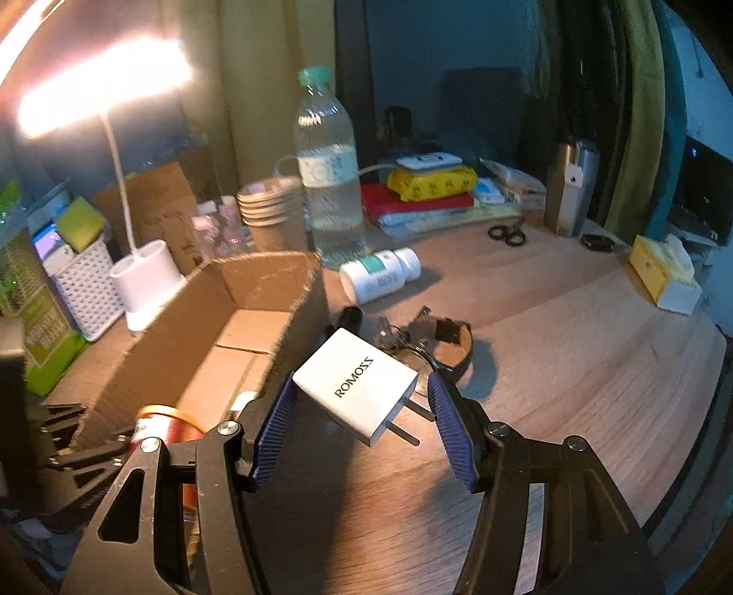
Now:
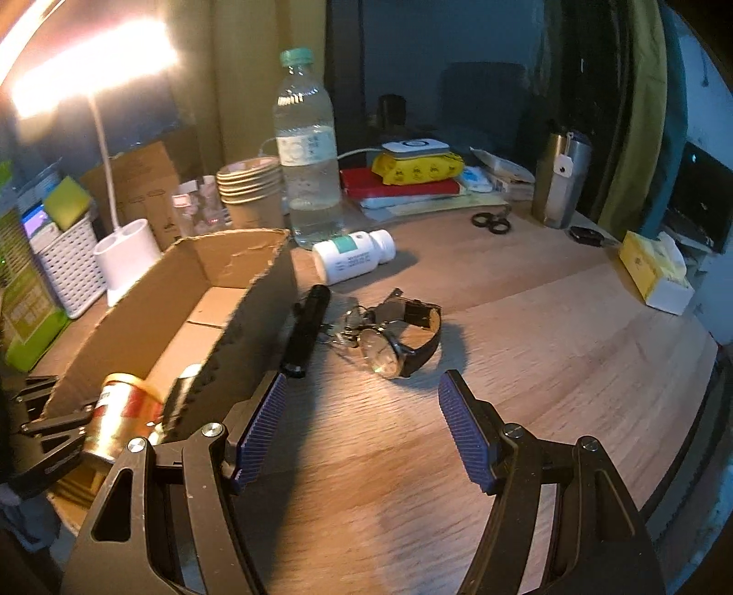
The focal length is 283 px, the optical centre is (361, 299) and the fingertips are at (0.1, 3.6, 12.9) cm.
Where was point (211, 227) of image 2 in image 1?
[232, 248]
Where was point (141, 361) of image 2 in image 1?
[170, 387]
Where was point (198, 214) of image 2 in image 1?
[219, 236]
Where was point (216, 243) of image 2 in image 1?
[243, 266]
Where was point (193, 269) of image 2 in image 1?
[220, 293]
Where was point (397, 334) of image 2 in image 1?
[431, 352]
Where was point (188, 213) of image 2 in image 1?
[209, 235]
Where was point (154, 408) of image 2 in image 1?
[194, 436]
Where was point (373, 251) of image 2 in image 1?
[400, 271]
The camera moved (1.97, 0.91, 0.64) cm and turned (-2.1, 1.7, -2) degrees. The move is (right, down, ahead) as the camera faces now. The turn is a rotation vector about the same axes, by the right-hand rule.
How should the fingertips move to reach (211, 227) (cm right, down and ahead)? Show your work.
In image 1: (232, 248)
Lens distortion: too large to triangulate
Estimated depth: about 28.8 cm
Right of the camera: about -17.5 cm
Down from the camera: about -8.3 cm
Offset = (right, down, depth) - fingertips = (-17.5, -8.3, 28.8) - (0.1, 3.6, 12.9) = (-17.6, -11.9, 15.9) cm
Between the fingers? no
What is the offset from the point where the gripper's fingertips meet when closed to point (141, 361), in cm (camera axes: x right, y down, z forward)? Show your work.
In image 1: (170, 387)
Lens distortion: too large to triangulate
Estimated depth: about 18.7 cm
Right of the camera: about -19.3 cm
Down from the camera: about 5.4 cm
Offset = (right, down, depth) - fingertips = (-19.3, 5.4, 18.7) - (0.1, 3.6, 12.9) = (-19.4, 1.8, 5.8) cm
Between the fingers? no
